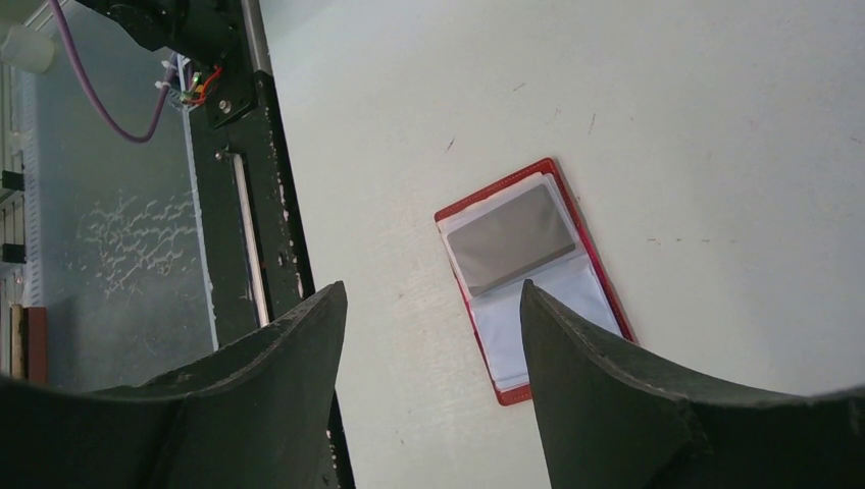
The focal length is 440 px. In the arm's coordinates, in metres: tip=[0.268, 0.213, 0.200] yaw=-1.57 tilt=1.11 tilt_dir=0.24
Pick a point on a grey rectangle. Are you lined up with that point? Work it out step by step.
Grey rectangle: pixel (509, 237)
Where the gripper would land if lowered straight down: (543, 307)
Gap right in the image ≈ -0.021 m
Gap up in the image ≈ 0.051 m
Image right, in the arm's axes = (cos(yaw), sin(yaw)) = (cos(-1.57), sin(-1.57)) = (0.001, -1.000)
Image up, in the arm's axes = (-sin(yaw), cos(yaw)) = (1.000, 0.001)
Move = gap right * image right + gap up * image up = -0.021 * (0.001, -1.000) + 0.051 * (1.000, 0.001) = (0.051, 0.021) m
New position = tip + move = (0.268, 0.213) + (0.051, 0.021) = (0.319, 0.234) m
Length of the move = sqrt(0.051^2 + 0.021^2) = 0.055 m
Lined up (within 0.02 m)? 0.055 >= 0.02, so no
